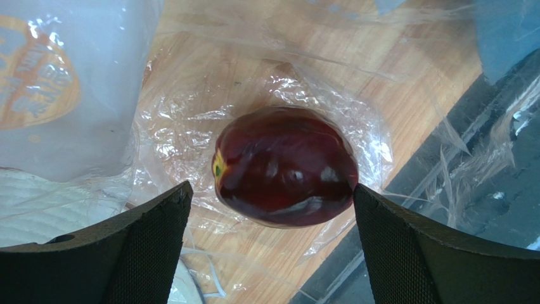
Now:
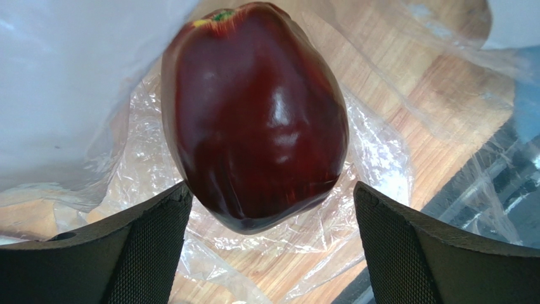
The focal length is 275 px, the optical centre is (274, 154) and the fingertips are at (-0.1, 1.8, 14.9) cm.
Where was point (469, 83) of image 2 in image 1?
[448, 33]
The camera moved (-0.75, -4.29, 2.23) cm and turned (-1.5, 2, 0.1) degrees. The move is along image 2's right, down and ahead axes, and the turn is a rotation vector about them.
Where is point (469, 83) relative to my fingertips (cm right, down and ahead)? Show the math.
In image 1: (448, 33)
Lens distortion: small
With the camera's turn undone = (448, 33) rotated by (1.5, -2, -0.1) degrees = (437, 27)
Shift in y = 27 - 83 = -56 px
Pixels from centre = 27 - 154 = -127 px
Depth = (focal length * move down - pixels from centre * move ahead) / shift = (275 * (-4.29) - (-127) * 2.23) / (-56) = (-1179.75 - (-283.21)) / (-56) = -896.54 / (-56) = 16.0 cm
Right of the camera ≈ 11.5 cm
Down from the camera ≈ -4.2 cm
Offset = (right, down, depth) - fingertips = (11.5, -4.2, 16.0) - (-0.1, 1.8, 14.9) = (11.6, -6.0, 1.1) cm
Is that point where the fingertips would close? no
